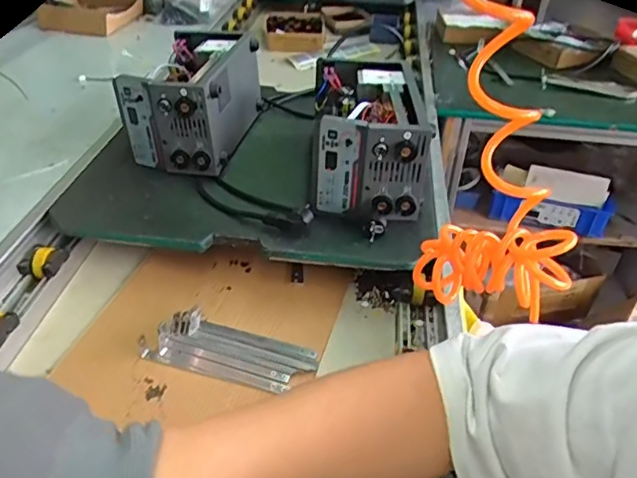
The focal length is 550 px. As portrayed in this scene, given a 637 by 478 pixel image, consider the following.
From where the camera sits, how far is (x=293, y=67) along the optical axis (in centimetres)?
158.7

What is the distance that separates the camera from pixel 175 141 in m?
0.893

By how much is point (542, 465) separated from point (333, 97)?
73.4 centimetres

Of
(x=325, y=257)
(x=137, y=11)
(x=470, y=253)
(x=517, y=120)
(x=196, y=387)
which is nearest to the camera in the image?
(x=517, y=120)

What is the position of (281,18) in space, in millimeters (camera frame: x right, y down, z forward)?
(-118, -696, 1749)

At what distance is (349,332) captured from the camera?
808mm

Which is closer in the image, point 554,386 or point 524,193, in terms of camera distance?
point 554,386

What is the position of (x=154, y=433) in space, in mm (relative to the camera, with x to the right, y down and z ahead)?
(-82, 98, 278)

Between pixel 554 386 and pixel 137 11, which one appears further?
pixel 137 11

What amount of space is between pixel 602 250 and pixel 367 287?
1.125 m

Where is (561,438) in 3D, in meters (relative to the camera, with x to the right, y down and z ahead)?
(0.124, 0.102, 0.283)

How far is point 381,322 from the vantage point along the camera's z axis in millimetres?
796

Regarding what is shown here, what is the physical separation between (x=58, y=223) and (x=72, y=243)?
35mm

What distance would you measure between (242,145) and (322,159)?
31.1 centimetres

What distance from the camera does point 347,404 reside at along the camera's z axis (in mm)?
325

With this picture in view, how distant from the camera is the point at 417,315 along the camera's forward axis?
0.798 metres

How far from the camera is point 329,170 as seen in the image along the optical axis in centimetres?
81.8

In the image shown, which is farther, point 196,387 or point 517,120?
point 196,387

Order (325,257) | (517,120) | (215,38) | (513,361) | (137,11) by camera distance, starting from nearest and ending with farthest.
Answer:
(513,361), (517,120), (325,257), (215,38), (137,11)

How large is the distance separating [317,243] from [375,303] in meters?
0.124

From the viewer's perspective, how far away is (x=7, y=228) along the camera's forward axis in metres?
0.809

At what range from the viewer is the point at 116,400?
67.3cm

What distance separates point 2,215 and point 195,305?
0.330 m
